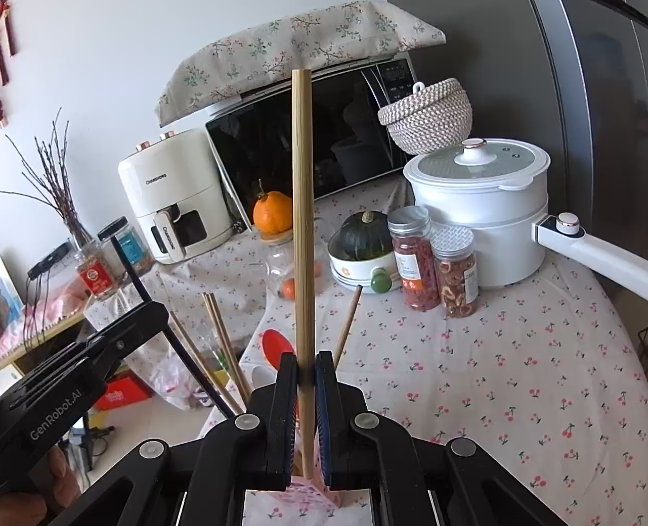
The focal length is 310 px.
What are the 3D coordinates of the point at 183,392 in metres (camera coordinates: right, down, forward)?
(-0.340, 0.313, 0.657)

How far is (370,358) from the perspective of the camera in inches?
15.89

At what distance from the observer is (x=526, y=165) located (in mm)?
343

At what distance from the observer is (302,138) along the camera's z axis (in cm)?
9.3

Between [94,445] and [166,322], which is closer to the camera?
[166,322]

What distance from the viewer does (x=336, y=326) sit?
1.572ft

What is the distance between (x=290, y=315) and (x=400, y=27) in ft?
2.005

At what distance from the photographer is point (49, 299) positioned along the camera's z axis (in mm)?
717

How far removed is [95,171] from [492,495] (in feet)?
3.537

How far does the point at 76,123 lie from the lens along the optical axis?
664 millimetres

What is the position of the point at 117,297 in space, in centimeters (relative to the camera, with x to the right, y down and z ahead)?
(-52.4, 8.2, 66.3)

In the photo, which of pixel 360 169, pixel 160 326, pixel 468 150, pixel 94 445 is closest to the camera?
pixel 160 326

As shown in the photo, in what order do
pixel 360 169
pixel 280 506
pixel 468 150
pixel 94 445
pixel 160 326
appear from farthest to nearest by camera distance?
pixel 94 445 → pixel 360 169 → pixel 468 150 → pixel 280 506 → pixel 160 326

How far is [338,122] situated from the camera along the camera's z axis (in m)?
0.588

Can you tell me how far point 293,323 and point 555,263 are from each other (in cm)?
45.9

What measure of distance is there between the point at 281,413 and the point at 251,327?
69.2cm

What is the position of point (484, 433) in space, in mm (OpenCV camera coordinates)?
(170, 173, 258)

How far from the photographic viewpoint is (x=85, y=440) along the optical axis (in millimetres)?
679

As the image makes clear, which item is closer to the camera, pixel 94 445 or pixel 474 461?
pixel 474 461

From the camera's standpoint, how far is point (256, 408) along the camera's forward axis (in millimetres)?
87

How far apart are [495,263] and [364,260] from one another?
0.210 metres

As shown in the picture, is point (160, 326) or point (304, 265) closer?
point (304, 265)

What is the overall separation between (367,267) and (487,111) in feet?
1.695
